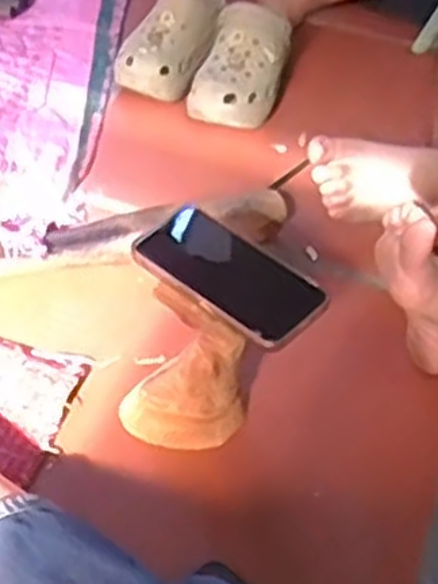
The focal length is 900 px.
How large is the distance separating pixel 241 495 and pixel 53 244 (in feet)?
1.083

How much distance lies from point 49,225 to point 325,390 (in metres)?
0.347

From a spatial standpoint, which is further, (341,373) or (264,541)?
(341,373)

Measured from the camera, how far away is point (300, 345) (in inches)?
34.69

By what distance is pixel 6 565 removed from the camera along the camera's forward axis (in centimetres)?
59.2

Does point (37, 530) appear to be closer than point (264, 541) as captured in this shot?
Yes

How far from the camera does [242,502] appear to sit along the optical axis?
0.781 metres

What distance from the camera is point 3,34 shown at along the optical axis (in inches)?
48.67

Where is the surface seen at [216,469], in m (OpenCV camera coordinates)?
(-0.001, 0.159, 0.796)

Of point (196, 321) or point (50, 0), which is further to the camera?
point (50, 0)

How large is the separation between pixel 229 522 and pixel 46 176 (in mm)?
473

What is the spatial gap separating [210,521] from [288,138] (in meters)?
0.544

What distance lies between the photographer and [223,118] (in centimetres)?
112.1

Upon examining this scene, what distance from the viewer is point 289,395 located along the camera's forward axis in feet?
2.756

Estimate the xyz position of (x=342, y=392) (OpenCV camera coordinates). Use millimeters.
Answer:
(116, 96, 855)

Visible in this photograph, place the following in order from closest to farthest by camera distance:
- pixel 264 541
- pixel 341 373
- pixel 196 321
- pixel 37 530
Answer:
pixel 37 530
pixel 196 321
pixel 264 541
pixel 341 373

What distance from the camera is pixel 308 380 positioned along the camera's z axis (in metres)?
0.856

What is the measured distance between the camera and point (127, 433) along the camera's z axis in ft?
2.655

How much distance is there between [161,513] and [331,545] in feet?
0.496

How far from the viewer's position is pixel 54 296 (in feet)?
3.003

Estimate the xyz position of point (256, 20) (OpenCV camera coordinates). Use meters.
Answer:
(0.041, -0.314, 1.146)

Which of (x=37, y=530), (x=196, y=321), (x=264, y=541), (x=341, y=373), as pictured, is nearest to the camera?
(x=37, y=530)

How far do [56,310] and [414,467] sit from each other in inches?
14.95
